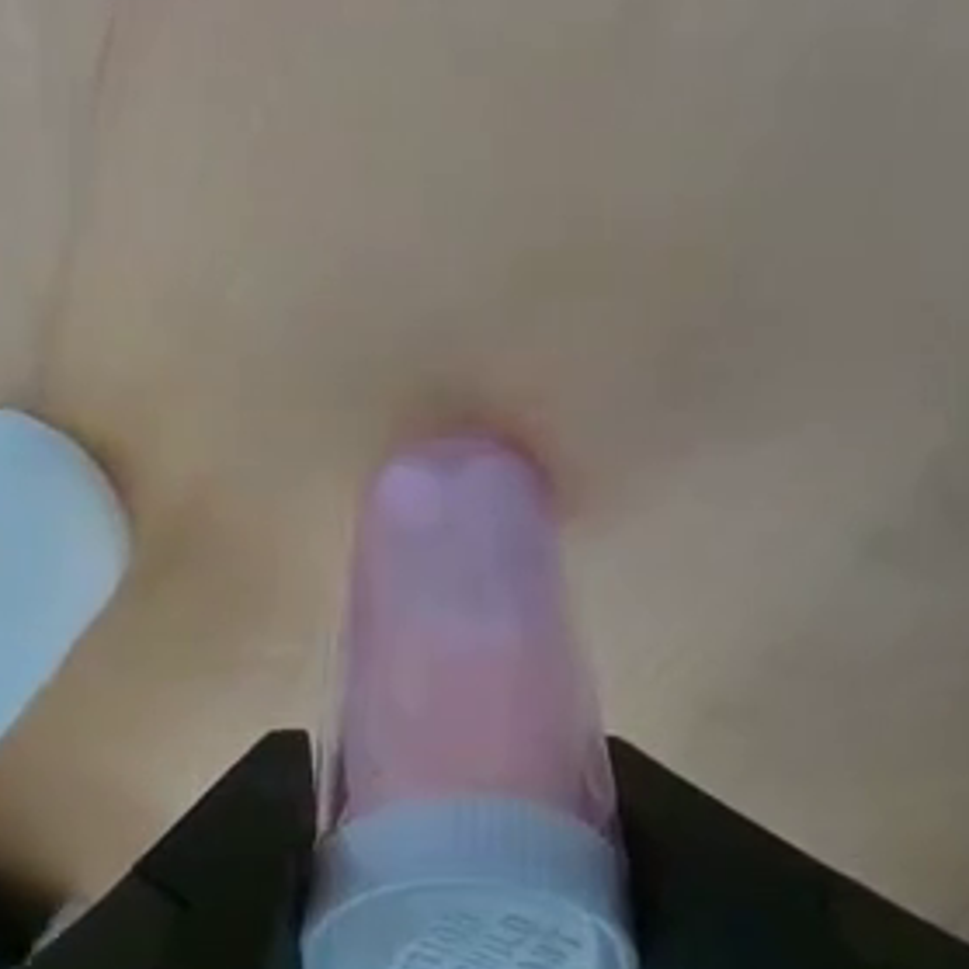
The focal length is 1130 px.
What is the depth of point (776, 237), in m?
0.104
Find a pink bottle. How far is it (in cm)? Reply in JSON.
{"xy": [470, 960], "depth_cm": 8.1}
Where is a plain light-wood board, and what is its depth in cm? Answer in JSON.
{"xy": [741, 224], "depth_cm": 10.4}
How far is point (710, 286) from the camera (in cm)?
10.9
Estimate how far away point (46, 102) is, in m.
0.119
